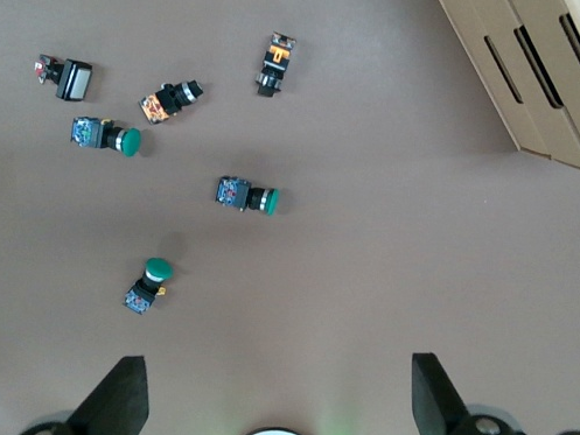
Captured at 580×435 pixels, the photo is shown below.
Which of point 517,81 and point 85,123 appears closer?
point 517,81

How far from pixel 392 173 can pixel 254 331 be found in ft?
1.019

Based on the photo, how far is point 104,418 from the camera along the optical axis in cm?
12.3

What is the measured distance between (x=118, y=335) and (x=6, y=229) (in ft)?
0.721

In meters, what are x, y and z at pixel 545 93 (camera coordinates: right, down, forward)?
(0.252, -0.122, 0.427)

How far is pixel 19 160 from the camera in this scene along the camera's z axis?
0.624 m

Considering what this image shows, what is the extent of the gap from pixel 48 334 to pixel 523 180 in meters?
0.728

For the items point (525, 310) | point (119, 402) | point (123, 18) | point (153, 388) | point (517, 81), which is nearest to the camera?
point (119, 402)

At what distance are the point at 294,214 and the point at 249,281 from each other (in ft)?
0.400

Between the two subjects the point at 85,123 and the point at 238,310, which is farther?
the point at 238,310

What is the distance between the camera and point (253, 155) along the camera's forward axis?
0.610 metres

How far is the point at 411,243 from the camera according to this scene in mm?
638

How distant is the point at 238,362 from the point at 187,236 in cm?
21.3

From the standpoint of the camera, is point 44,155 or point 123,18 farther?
point 44,155

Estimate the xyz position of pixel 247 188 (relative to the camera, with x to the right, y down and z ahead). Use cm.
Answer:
(-5.5, -3.9, 59.7)

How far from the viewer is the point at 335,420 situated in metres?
0.727

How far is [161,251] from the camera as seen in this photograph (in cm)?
65.5

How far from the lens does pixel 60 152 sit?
61.9 cm

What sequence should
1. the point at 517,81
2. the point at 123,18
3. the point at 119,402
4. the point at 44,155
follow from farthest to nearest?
1. the point at 44,155
2. the point at 123,18
3. the point at 517,81
4. the point at 119,402

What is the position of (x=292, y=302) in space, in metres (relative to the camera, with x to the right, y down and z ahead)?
(0.004, 0.125, 0.671)

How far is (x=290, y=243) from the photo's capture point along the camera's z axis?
64.5 cm

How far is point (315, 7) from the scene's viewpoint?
55.3 cm

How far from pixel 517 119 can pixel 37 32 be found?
613 mm
